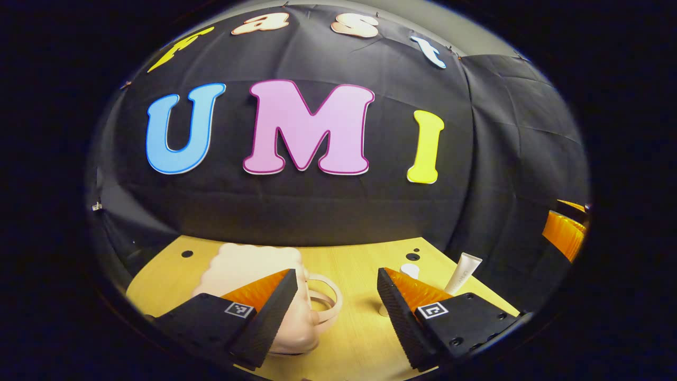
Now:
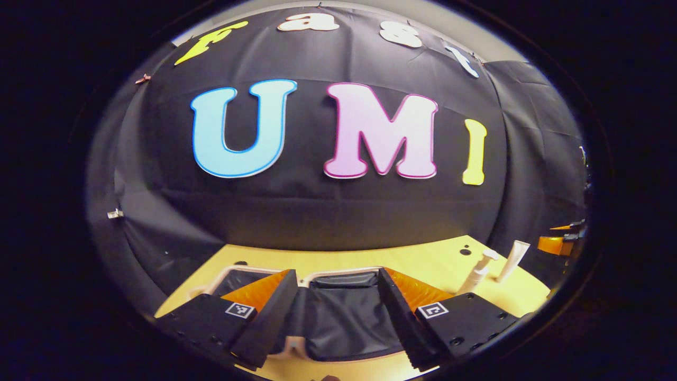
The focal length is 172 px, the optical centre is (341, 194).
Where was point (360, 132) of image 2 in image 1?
[278, 128]
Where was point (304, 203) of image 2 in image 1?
[231, 199]
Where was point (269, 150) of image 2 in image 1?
[198, 148]
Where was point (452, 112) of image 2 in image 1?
[397, 103]
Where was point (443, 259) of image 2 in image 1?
[385, 263]
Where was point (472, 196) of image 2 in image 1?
[423, 196]
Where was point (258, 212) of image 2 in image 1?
[198, 206]
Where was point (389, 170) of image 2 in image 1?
[308, 166]
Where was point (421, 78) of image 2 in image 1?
[363, 67]
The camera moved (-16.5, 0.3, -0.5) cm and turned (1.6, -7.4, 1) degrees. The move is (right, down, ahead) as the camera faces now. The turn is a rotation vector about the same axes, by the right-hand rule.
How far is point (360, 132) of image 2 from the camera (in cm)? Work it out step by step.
Same point in image 1: (278, 128)
Lens distortion: too large to triangulate
Estimated depth ≈ 42.2 cm
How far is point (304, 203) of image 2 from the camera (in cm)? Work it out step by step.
Same point in image 1: (231, 199)
Lens distortion: too large to triangulate
Estimated depth ≈ 47.6 cm
